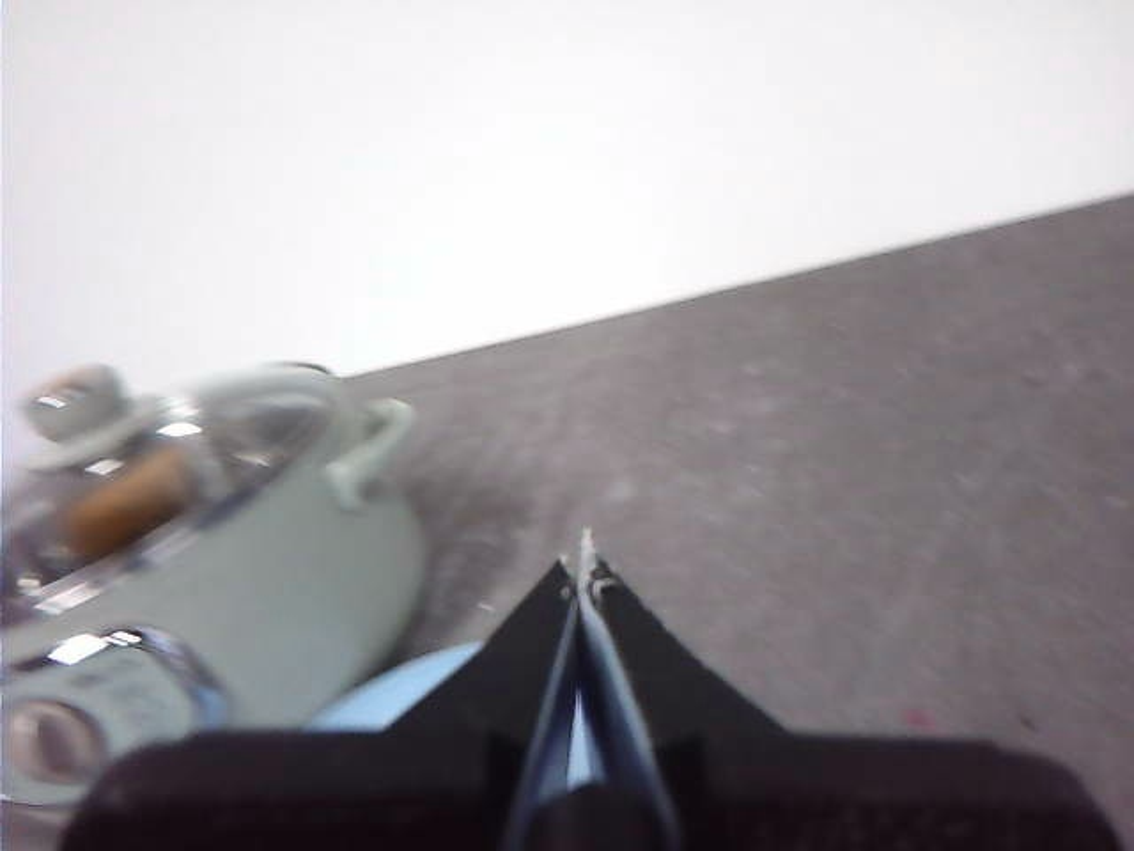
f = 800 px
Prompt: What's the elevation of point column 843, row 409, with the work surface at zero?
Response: Its height is 0 mm.

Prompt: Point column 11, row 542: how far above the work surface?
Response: It's 120 mm up.

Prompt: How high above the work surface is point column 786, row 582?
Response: Its height is 0 mm.

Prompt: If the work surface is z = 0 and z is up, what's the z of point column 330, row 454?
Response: Its height is 127 mm.

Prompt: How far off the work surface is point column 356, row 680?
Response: Its height is 26 mm.

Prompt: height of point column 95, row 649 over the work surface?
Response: Its height is 115 mm.

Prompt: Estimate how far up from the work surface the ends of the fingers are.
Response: The tips are 190 mm up.

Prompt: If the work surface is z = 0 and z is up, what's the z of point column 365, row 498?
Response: Its height is 98 mm.

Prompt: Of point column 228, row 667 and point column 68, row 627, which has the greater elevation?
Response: Point column 68, row 627 is higher.

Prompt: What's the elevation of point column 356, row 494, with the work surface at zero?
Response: It's 105 mm up.

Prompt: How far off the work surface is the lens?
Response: The camera is at 268 mm.

